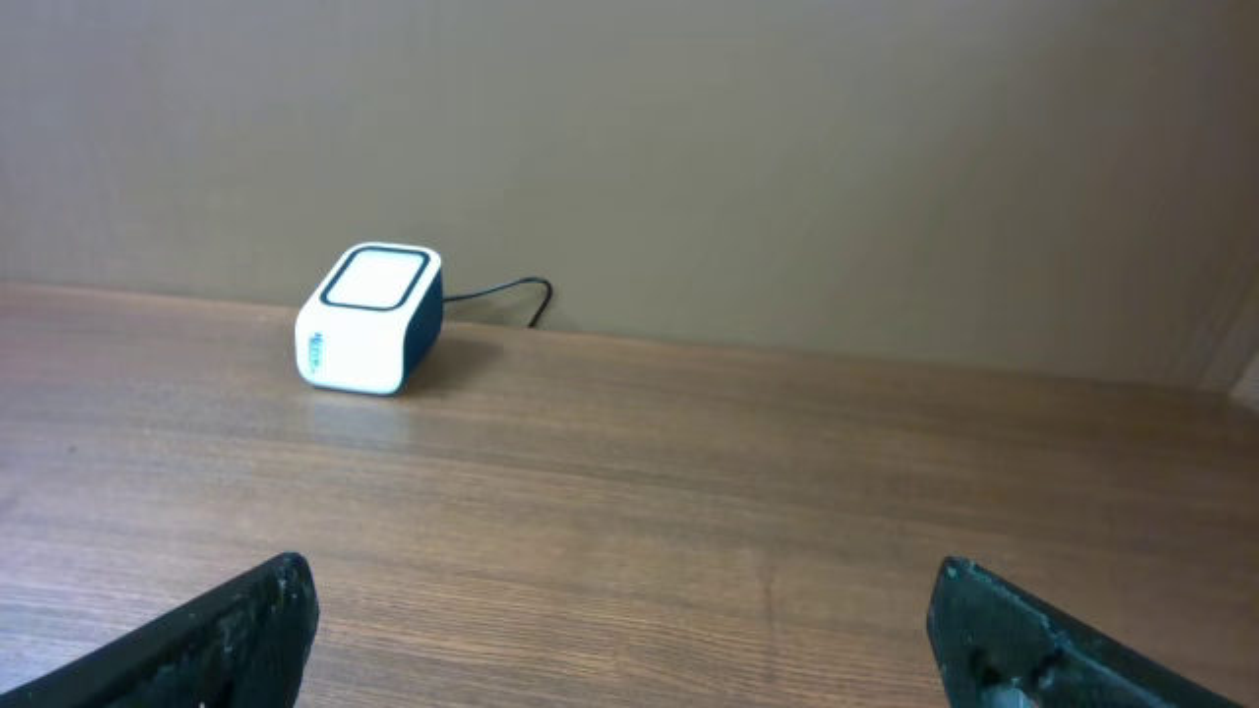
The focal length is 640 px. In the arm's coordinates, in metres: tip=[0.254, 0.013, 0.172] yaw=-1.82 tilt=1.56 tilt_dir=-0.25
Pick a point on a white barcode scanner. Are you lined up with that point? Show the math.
White barcode scanner: at (368, 317)
Where the gripper would land if lowered straight down: below the image
Gap right in the image: about -0.190 m
Gap up in the image: about 0.386 m
Image right, in the arm's axes = (cos(yaw), sin(yaw)) = (cos(-1.82), sin(-1.82)) = (-0.247, -0.969)
Image up, in the arm's axes = (-sin(yaw), cos(yaw)) = (0.969, -0.247)
Move = gap right * image right + gap up * image up = -0.190 * (-0.247, -0.969) + 0.386 * (0.969, -0.247) = (0.421, 0.089) m
Goal = tip + move = (0.254, 0.013) + (0.421, 0.089) = (0.675, 0.102) m
Length of the move = sqrt(0.421^2 + 0.089^2) = 0.430 m
Lined up (within 0.02 m)? 0.430 >= 0.02, so no
